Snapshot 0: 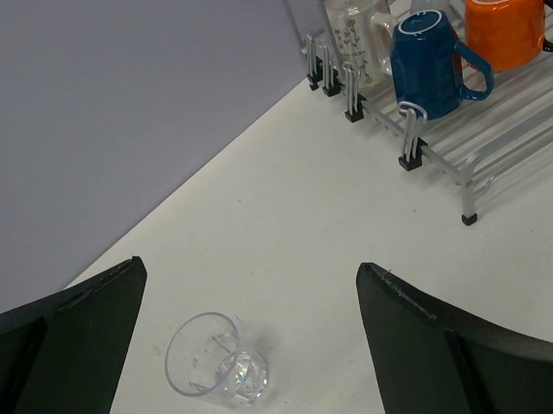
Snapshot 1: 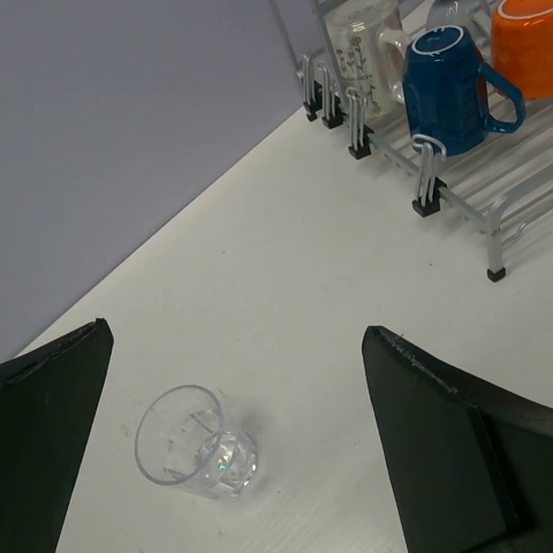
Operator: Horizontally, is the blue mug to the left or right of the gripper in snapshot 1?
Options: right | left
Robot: right
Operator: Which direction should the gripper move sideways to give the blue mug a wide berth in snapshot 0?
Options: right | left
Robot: left
